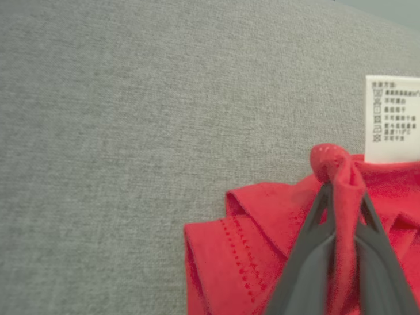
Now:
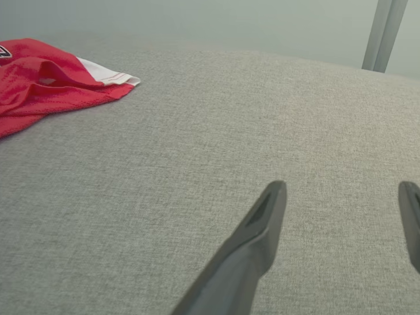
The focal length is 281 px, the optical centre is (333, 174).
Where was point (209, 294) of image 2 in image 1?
on the gripper
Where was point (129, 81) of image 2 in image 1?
out of view
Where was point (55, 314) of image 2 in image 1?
out of view
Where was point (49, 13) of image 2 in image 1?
out of view
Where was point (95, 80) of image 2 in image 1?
out of view
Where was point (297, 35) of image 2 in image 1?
out of view
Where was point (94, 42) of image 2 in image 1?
out of view
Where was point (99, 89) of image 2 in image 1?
out of view
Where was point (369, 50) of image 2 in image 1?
out of view
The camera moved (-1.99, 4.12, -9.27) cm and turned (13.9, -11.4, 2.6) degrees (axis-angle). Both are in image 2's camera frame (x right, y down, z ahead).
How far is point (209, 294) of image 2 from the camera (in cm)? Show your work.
Same point in image 1: it moves with the camera, so can't triangulate
Estimated depth: about 6.5 cm
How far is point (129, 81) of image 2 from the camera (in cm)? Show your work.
Same point in image 1: out of view, so can't triangulate
Estimated depth: about 24.5 cm
